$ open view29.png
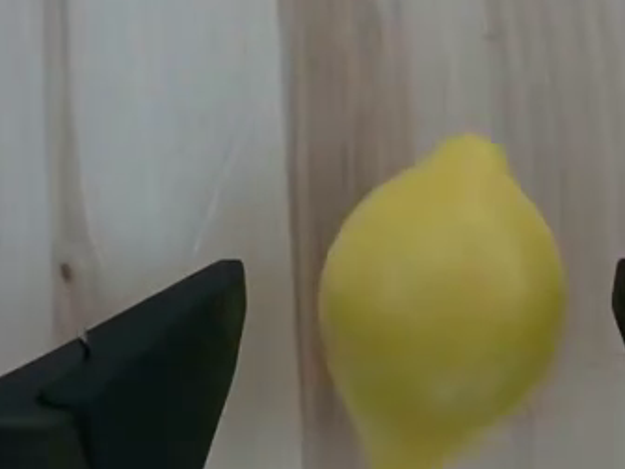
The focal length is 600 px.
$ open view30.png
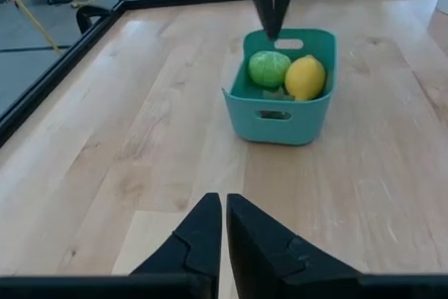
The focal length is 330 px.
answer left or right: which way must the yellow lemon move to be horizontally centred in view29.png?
left
